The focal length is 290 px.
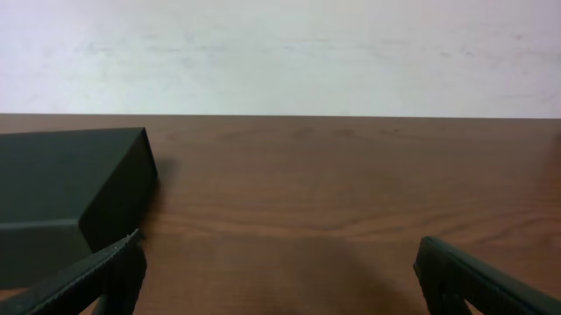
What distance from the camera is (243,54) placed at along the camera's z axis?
0.556m

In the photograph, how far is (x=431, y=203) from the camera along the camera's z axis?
1.208 ft

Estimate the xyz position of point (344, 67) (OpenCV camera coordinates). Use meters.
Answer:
(0.131, -0.173, 0.556)

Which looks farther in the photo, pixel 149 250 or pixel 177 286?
pixel 149 250

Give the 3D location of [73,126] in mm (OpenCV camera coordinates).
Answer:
(-426, -62, 587)

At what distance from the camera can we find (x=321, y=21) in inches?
20.35

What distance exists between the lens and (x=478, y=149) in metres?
0.484

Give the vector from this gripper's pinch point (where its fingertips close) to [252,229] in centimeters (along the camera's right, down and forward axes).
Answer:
(-3.0, 5.1, 23.8)

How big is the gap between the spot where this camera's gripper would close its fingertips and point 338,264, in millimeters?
218

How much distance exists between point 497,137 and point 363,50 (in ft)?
0.972

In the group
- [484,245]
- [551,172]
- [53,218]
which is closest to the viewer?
[53,218]

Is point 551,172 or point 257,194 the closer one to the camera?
point 257,194

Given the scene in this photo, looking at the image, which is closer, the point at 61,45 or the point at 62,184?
the point at 62,184

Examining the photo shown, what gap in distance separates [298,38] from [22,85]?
2.011 ft

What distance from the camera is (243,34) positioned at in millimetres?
538

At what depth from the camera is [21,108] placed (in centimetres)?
65.2

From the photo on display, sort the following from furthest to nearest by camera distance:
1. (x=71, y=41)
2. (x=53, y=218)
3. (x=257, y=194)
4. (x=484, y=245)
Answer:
(x=71, y=41), (x=257, y=194), (x=484, y=245), (x=53, y=218)

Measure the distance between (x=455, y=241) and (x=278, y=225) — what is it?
0.649 ft

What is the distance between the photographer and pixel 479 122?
57.8cm

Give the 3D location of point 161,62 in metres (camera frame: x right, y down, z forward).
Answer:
(-0.236, -0.190, 0.575)

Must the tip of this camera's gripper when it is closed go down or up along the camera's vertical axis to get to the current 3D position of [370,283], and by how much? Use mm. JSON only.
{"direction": "down", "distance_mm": 87}

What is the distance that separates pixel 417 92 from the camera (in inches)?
22.57

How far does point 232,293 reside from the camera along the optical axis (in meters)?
0.264

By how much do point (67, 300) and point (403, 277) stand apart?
0.286 metres

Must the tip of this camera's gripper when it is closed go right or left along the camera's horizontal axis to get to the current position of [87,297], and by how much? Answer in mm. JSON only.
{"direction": "left", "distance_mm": 46}

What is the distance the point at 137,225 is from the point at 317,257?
0.219 m

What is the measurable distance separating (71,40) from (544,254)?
0.817 metres
